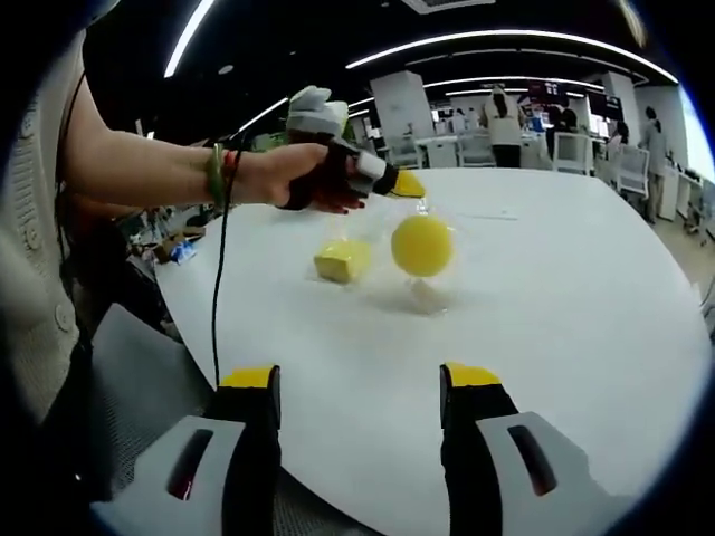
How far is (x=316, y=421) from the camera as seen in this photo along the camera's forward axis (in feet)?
0.635

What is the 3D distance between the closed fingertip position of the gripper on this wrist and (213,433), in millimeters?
97

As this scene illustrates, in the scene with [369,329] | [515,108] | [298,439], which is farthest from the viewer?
[515,108]

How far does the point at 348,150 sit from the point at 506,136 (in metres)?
2.751

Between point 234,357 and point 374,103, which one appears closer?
point 234,357

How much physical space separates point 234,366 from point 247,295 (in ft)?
0.636

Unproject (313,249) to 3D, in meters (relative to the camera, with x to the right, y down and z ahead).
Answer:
(-0.110, -0.036, 0.560)

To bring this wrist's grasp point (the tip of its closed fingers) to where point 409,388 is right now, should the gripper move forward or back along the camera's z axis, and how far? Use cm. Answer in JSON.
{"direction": "forward", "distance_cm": 7.9}

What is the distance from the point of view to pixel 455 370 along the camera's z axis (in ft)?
0.306

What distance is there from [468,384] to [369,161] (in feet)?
0.751

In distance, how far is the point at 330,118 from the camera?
228mm

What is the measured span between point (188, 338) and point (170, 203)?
0.964 ft

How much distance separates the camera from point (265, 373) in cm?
9.2

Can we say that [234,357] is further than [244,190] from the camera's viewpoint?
Yes

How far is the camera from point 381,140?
15.924ft

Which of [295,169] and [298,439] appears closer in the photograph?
[298,439]

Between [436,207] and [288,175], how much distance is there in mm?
473

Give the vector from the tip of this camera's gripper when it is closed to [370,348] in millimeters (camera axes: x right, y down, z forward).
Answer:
(2, 44, 137)

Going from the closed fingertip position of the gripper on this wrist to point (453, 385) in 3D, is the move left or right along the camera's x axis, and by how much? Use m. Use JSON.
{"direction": "right", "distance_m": 0.027}

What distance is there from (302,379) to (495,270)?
310mm

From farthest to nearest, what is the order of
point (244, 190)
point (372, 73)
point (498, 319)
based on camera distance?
1. point (372, 73)
2. point (498, 319)
3. point (244, 190)

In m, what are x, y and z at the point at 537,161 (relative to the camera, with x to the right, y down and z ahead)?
(2.140, -1.238, 2.026)

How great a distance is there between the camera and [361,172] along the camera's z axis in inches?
9.56

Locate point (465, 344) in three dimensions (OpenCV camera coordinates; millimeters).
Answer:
(117, 88, 231)

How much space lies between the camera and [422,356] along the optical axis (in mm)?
235

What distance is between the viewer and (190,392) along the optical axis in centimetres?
24.6

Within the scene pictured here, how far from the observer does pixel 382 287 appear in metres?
0.363
